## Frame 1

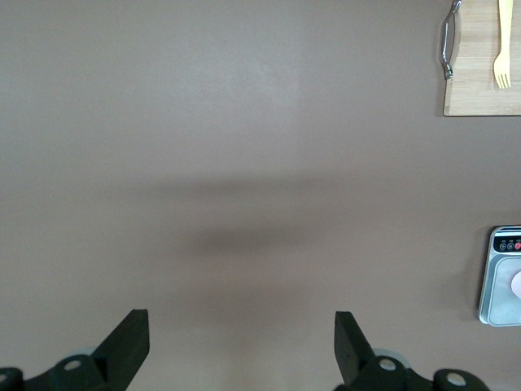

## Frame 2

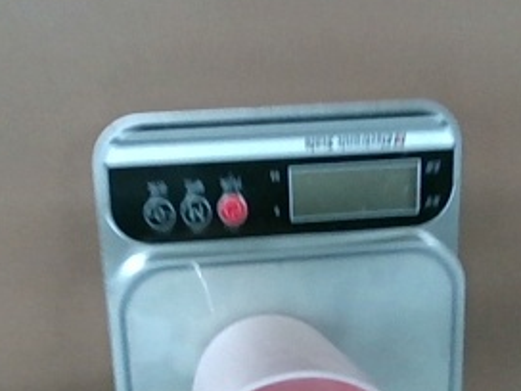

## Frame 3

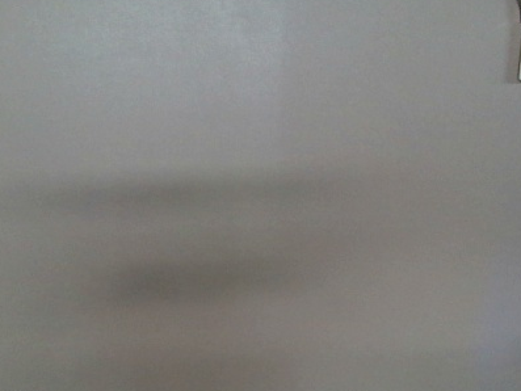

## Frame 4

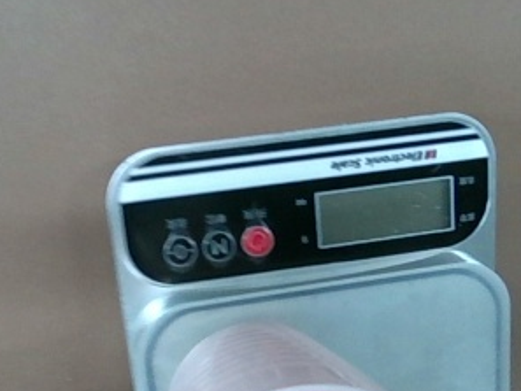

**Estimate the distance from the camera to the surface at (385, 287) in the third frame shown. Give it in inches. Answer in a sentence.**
The surface at (385, 287) in the third frame shown lies at roughly 23.0 inches from the camera.

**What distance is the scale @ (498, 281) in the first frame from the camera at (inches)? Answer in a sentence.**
The estimated depth of the scale @ (498, 281) in the first frame from the camera is 23.2 inches.

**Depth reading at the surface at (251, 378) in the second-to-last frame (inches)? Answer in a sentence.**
Judging by eye, the surface at (251, 378) in the second-to-last frame is 23.1 inches from the camera.

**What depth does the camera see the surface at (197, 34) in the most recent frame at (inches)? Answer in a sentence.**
The estimated depth of the surface at (197, 34) in the most recent frame from the camera is 10.2 inches.

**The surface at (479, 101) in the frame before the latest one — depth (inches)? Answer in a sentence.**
Judging by eye, the surface at (479, 101) in the frame before the latest one is 21.9 inches from the camera.

